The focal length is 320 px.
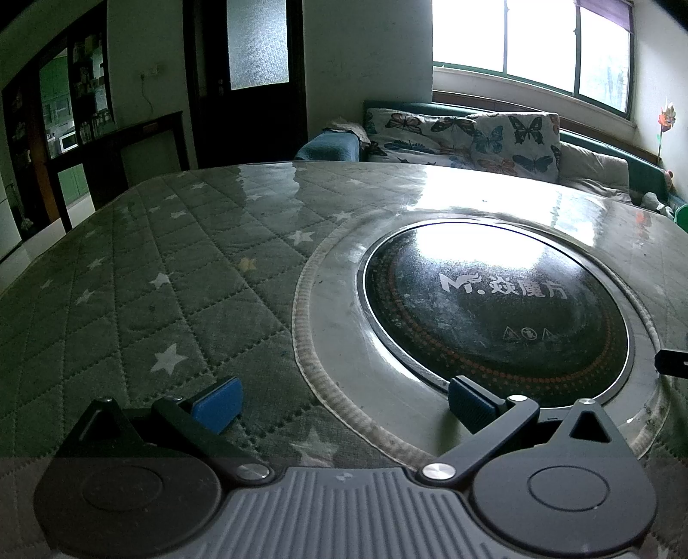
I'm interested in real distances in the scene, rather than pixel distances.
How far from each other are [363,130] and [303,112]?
50.2 cm

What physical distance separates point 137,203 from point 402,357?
48.2cm

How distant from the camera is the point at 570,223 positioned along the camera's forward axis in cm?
33.3

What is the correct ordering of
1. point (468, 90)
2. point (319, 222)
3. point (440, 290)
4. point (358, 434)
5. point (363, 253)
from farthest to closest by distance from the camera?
point (468, 90)
point (319, 222)
point (363, 253)
point (440, 290)
point (358, 434)

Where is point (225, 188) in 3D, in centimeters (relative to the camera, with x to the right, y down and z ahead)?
(-17.4, -17.1, 42.7)

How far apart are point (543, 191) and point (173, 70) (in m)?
2.486

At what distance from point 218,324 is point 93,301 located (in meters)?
0.145

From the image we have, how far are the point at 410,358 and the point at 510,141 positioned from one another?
183.3cm

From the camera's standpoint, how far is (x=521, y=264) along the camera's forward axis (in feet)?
0.843

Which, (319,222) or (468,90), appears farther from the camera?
(468,90)

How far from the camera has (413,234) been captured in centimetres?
29.5

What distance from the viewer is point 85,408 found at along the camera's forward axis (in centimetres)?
14.1

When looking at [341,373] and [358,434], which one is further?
[341,373]

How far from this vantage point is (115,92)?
1.660 meters

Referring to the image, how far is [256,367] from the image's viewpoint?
0.568 feet

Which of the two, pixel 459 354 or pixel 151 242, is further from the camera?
pixel 151 242

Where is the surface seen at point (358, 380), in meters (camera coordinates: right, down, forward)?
(0.007, 0.041, 0.169)

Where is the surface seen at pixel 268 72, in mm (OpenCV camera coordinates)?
(-574, -1759, 1910)

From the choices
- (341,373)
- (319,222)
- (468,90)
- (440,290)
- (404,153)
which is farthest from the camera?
(468,90)

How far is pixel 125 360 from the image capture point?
0.569 feet

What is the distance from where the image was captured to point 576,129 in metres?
1.719

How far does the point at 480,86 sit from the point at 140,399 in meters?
2.802

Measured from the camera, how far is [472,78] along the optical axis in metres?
1.926
